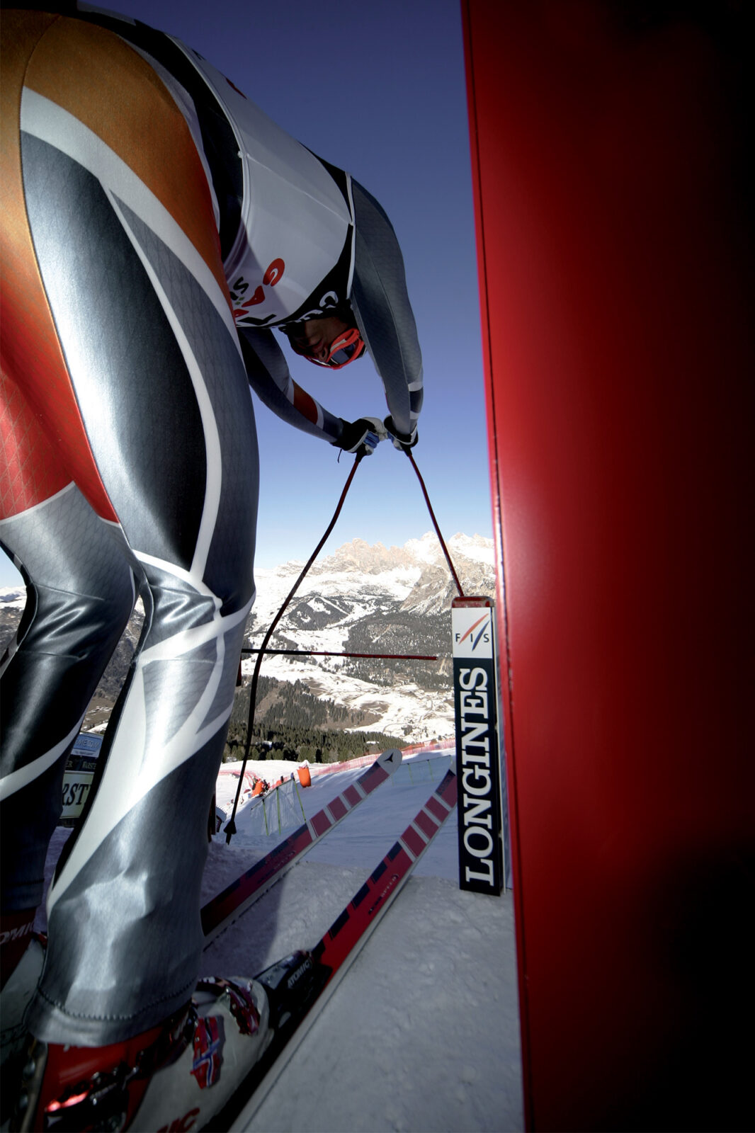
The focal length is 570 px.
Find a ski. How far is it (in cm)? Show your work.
Location: (292, 850)
Edges: (202, 929), (399, 753)
Size in the image = sqrt((399 - 202)^2 + (929 - 753)^2) = 264 px
Actual size: about 64.0 cm
Distance from the camera = focal length * actual size / size in the image = 570 * 64.0 / 264 = 138.2 cm
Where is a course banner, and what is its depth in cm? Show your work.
Location: (477, 745)
Edges: (472, 598), (483, 892)
Size in the image = sqrt((483 - 472)^2 + (892 - 598)^2) = 294 px
Actual size: about 63.9 cm
Distance from the camera = focal length * actual size / size in the image = 570 * 63.9 / 294 = 123.9 cm
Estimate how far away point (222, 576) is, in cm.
68.6
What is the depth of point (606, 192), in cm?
54.3
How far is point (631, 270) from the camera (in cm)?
53.4
